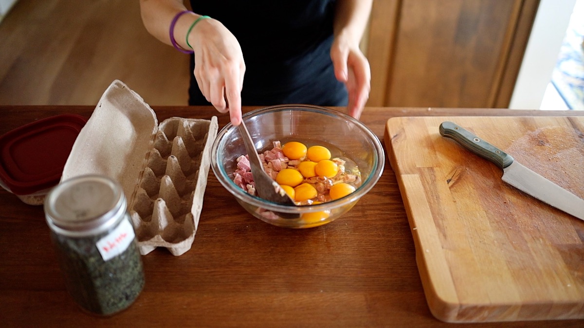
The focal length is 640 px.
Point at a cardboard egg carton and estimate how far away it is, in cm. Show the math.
Position in the image: (149, 165)
Opposite edges: (101, 97), (194, 234)
Span in pixels = sqrt((194 - 101)**2 + (234 - 97)**2) = 166 px
Real span ~ 22.3 cm
Depth = focal length * real span / span in pixels = 640 * 22.3 / 166 = 86.0 cm
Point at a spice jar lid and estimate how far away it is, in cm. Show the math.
Position in the image: (84, 205)
Opposite edges: (45, 214), (125, 197)
Span in pixels = sqrt((125 - 45)**2 + (214 - 197)**2) = 82 px
Real span ~ 8.4 cm
Depth = focal length * real span / span in pixels = 640 * 8.4 / 82 = 65.6 cm
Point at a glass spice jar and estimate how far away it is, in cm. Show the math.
Position in the image: (94, 243)
Opposite edges: (76, 177), (114, 313)
Span in pixels = sqrt((114 - 76)**2 + (313 - 177)**2) = 141 px
Real span ~ 14.8 cm
Depth = focal length * real span / span in pixels = 640 * 14.8 / 141 = 67.2 cm
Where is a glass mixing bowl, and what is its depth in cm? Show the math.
Position in the image: (306, 133)
Opposite edges: (210, 159), (383, 156)
Span in pixels = sqrt((383 - 210)**2 + (159 - 156)**2) = 173 px
Real span ~ 24.8 cm
Depth = focal length * real span / span in pixels = 640 * 24.8 / 173 = 91.7 cm
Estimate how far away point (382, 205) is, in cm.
86.6
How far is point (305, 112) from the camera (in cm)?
95.1
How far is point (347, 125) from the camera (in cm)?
93.0
